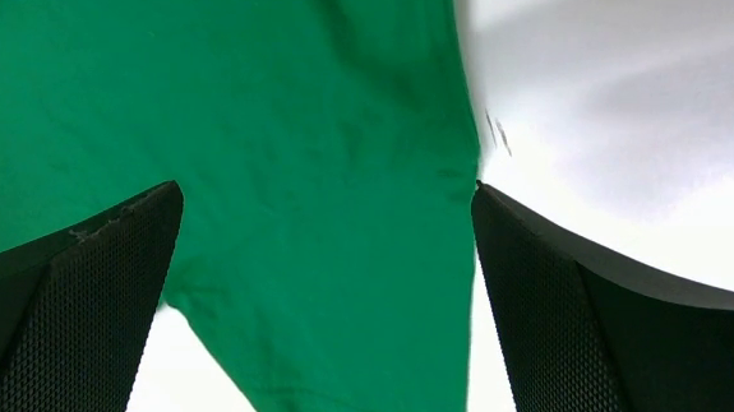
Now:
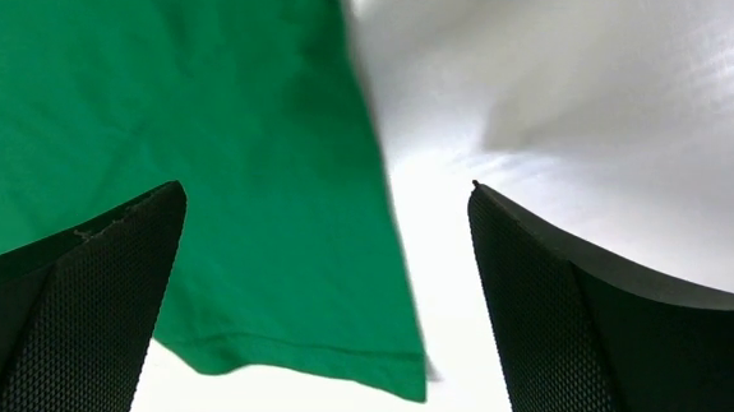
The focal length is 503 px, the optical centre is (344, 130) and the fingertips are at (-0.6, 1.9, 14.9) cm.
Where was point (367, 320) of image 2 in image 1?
[425, 398]
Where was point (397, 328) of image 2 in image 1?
[448, 410]
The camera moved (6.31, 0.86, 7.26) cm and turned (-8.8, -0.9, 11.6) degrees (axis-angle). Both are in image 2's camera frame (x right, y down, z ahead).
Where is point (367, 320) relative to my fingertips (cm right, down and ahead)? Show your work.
Same point in image 1: (425, 398)
Lens distortion: small
Without the rotation = (425, 398) rotated by (8.8, 0.9, -11.6) degrees = (469, 286)
Shift in x = 469 - 367 = 102 px
Pixels from centre = 469 - 344 = 125 px
Depth = (focal length * move right - pixels from centre * move ahead) / shift = (503 * 6.31 - 125 * 7.26) / 102 = (3173.93 - 907.5) / 102 = 2266.43 / 102 = 22.2 cm
Right of the camera = (x - centre x) * depth / focal length = (367 - 344) * 22.2 / 503 = 1.0 cm
Down from the camera = (y - centre y) * depth / focal length = (320 - 130) * 22.2 / 503 = 8.4 cm
Offset = (right, down, depth) - fingertips = (1.0, 8.4, 22.2) - (-0.6, 1.9, 14.9) = (1.6, 6.5, 7.3) cm
Is that point where the fingertips would close? no
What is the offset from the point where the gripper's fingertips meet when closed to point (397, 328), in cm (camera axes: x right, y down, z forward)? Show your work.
Same point in image 1: (448, 410)
Lens distortion: small
Without the rotation = (448, 410) rotated by (8.8, 0.9, -11.6) degrees = (493, 292)
Shift in x = 493 - 397 = 96 px
Pixels from centre = 493 - 344 = 149 px
Depth = (focal length * move right - pixels from centre * move ahead) / shift = (503 * 6.31 - 149 * 7.26) / 96 = (3173.93 - 1081.74) / 96 = 2092.19 / 96 = 21.8 cm
Right of the camera = (x - centre x) * depth / focal length = (397 - 344) * 21.8 / 503 = 2.3 cm
Down from the camera = (y - centre y) * depth / focal length = (328 - 130) * 21.8 / 503 = 8.6 cm
Offset = (right, down, depth) - fingertips = (2.3, 8.6, 21.8) - (-0.6, 1.9, 14.9) = (2.9, 6.7, 6.9) cm
Is that point where the fingertips would close? no
